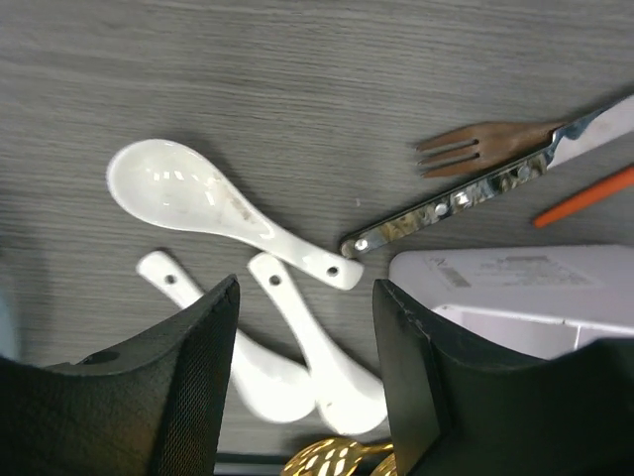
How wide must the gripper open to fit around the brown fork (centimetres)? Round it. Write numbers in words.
two centimetres
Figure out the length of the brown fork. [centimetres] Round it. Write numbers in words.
eight centimetres
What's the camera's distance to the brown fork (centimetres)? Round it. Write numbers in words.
twenty centimetres
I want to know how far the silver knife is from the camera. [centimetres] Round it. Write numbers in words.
twenty centimetres
